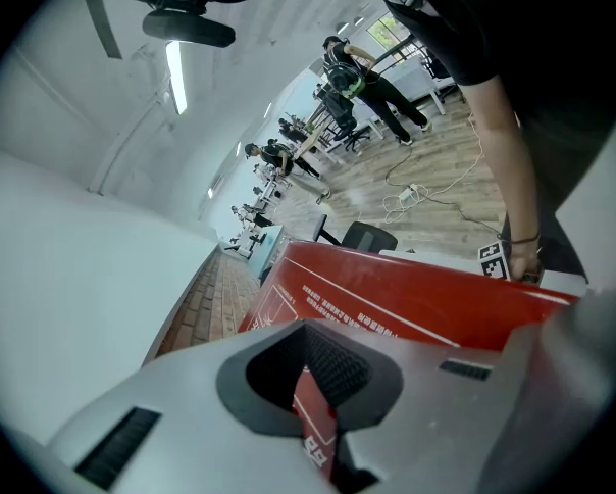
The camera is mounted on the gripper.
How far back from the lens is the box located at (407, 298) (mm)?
I'd estimate 75 mm.

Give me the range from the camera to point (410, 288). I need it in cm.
Its depth is about 7.7 cm.

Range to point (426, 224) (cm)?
Close to 128.4 cm.

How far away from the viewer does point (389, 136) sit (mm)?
Roughly 2250 mm from the viewpoint.

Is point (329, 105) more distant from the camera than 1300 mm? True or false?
True

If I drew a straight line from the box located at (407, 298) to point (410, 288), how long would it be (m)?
That's roughly 0.006 m.

